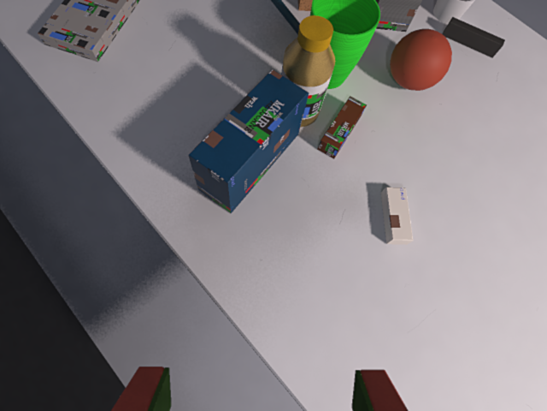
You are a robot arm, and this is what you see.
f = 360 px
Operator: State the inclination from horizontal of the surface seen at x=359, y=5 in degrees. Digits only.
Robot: 87
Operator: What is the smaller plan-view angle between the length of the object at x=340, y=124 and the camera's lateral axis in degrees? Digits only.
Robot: 58
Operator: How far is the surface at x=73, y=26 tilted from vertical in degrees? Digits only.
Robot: 90
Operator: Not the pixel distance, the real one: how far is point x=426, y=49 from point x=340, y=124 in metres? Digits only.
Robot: 0.12
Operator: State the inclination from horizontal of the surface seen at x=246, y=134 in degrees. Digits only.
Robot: 0
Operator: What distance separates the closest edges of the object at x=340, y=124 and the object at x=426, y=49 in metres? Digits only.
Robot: 0.05
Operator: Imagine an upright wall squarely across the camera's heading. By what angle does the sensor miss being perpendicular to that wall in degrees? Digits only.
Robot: 22
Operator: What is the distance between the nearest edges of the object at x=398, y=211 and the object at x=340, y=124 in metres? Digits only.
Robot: 0.06
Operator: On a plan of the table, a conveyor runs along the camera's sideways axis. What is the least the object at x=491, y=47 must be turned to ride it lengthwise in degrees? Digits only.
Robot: 29
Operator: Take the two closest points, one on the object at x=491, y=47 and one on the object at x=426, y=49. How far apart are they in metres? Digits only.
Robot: 0.07
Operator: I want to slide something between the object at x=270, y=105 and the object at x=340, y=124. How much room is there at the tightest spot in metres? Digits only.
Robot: 0.03
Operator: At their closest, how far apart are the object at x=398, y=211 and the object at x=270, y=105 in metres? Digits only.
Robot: 0.11
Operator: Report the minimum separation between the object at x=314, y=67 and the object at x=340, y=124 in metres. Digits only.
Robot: 0.02
